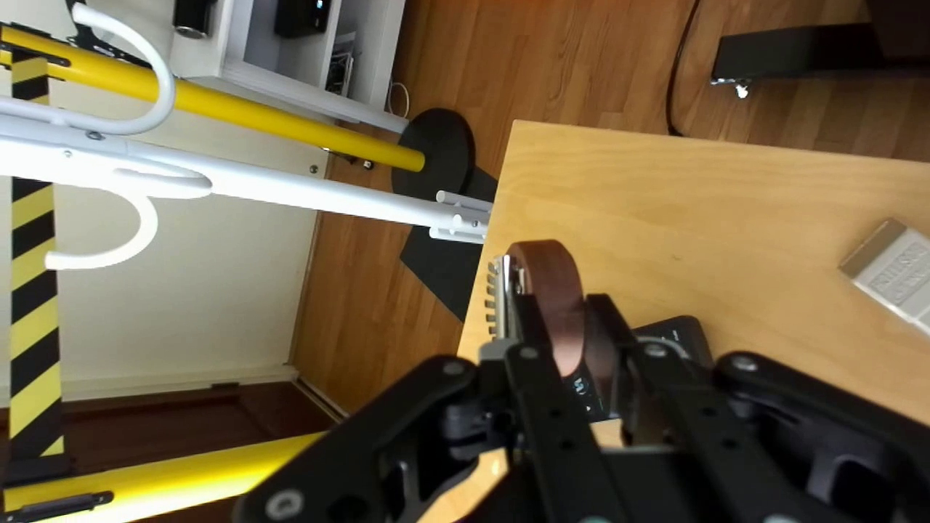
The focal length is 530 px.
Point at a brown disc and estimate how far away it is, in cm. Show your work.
Pixel: (543, 258)
Edge pixels: (534, 241), (581, 358)
Span in the image = √((581 − 534)² + (358 − 241)²) = 126 px
True span ≈ 4.4 cm
Depth = focal length × true span ÷ span in the image = 530 × 4.4 ÷ 126 = 18.5 cm
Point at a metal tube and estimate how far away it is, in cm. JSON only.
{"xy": [98, 71], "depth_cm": 102.2}
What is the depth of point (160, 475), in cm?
69.1
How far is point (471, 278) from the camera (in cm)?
153.6
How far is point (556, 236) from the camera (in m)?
0.432
